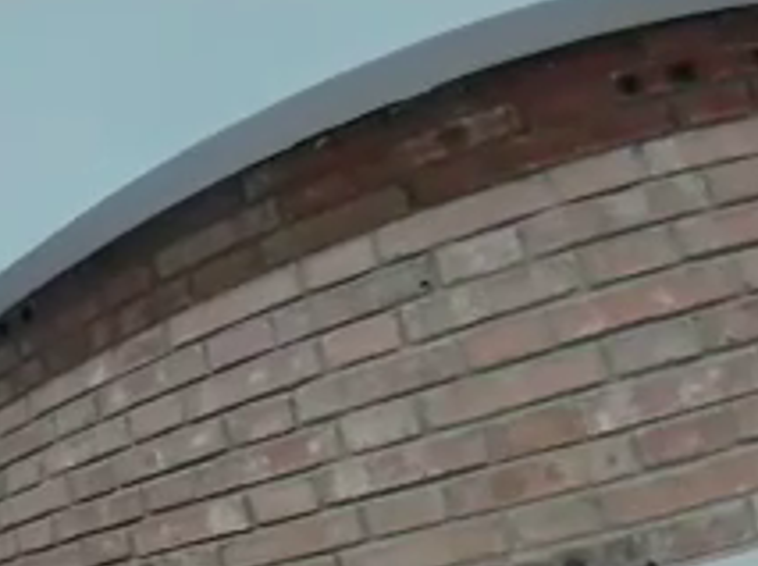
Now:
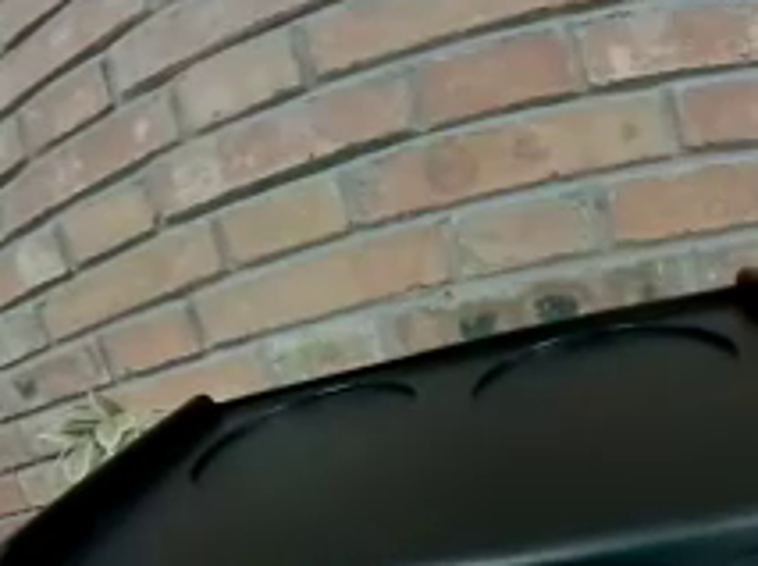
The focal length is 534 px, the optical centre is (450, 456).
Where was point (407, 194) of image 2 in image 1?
[482, 500]
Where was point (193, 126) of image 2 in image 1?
[350, 449]
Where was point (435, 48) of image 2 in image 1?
[498, 415]
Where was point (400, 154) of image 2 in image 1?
[478, 477]
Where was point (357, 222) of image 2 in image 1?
[452, 515]
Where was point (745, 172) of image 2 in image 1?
[684, 477]
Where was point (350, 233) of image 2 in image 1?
[447, 521]
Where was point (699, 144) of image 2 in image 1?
[653, 464]
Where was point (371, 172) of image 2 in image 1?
[461, 487]
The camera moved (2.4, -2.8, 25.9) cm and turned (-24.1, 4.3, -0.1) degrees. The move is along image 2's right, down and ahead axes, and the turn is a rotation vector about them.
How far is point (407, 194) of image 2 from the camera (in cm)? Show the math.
In image 1: (482, 500)
Lens distortion: too large to triangulate
Depth ≈ 37.5 cm
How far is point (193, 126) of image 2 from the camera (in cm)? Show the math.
In image 1: (350, 449)
Lens distortion: too large to triangulate
Depth ≈ 36.8 cm
